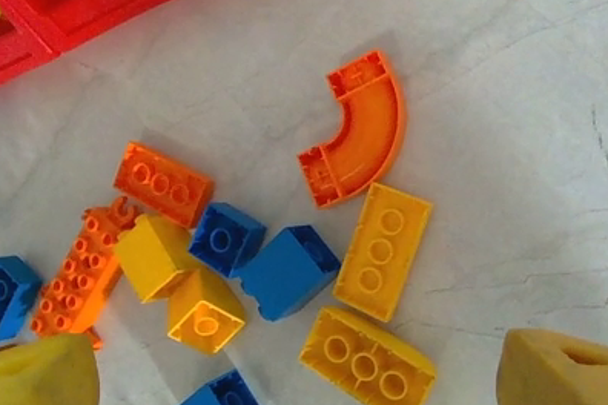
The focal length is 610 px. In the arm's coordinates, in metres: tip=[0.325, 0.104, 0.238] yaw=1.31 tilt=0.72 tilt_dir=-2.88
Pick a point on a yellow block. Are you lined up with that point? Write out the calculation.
Yellow block: at (360, 358)
Where the gripper would land, going straight down: (481, 271)
Gap right in the image ≈ -0.058 m
Gap up in the image ≈ -0.042 m
Image right, in the arm's axes = (cos(yaw), sin(yaw)) = (cos(1.31), sin(1.31)) = (0.258, 0.966)
Image up, in the arm's axes = (-sin(yaw), cos(yaw)) = (-0.966, 0.258)
Move = gap right · image right + gap up · image up = -0.058 · (0.258, 0.966) + (-0.042) · (-0.966, 0.258) = (0.026, -0.067) m
Target = tip + move = (0.325, 0.104) + (0.026, -0.067) = (0.351, 0.037) m
Length of the move = √(0.026² + (-0.067)²) = 0.072 m
Lined up (within 0.02 m)? 0.072 ≥ 0.02, so no
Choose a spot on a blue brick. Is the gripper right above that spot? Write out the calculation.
Blue brick: at (295, 266)
Where the gripper would land, going straight down: (481, 271)
Gap right in the image ≈ -0.086 m
Gap up in the image ≈ 0.004 m
Image right, in the arm's axes = (cos(yaw), sin(yaw)) = (cos(1.31), sin(1.31)) = (0.258, 0.966)
Image up, in the arm's axes = (-sin(yaw), cos(yaw)) = (-0.966, 0.258)
Move = gap right · image right + gap up · image up = -0.086 · (0.258, 0.966) + 0.004 · (-0.966, 0.258) = (-0.026, -0.082) m
Target = tip + move = (0.325, 0.104) + (-0.026, -0.082) = (0.299, 0.022) m
Length of the move = √((-0.026)² + (-0.082)²) = 0.086 m
Lined up (within 0.02 m)? 0.086 ≥ 0.02, so no
